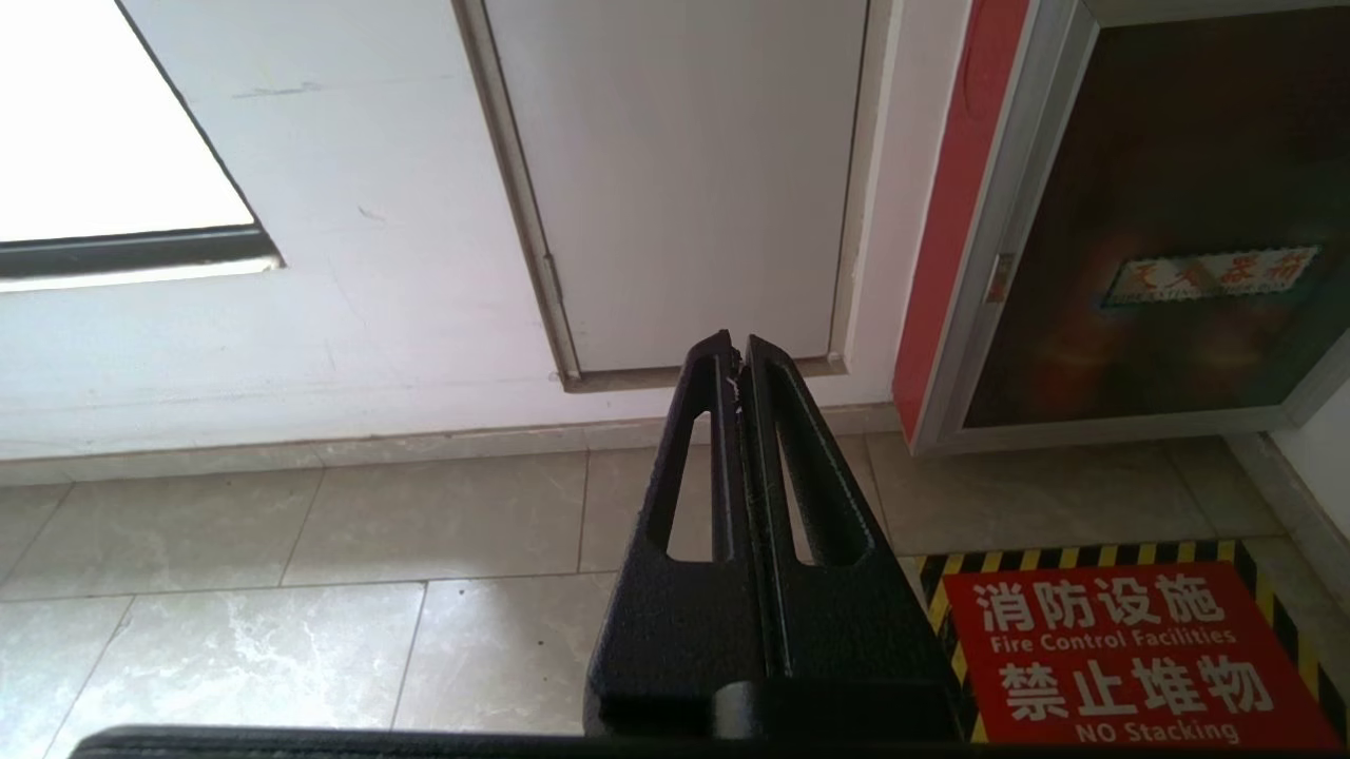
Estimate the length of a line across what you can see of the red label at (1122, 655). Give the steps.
Physical size ≈ 51.5 cm
Opposite edges: (965, 655), (1286, 655)
Size in the image = 1286 - 965 = 321 px
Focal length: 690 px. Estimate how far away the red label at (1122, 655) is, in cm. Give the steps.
Depth = focal length · physical size / size in the image = 690 · 51.5 / 321 = 110.7 cm
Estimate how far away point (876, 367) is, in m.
1.371
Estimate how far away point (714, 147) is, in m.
1.058
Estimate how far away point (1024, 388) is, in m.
1.155
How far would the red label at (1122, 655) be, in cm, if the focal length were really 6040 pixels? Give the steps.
Depth = focal length · physical size / size in the image = 6040 · 51.5 / 321 = 969.0 cm
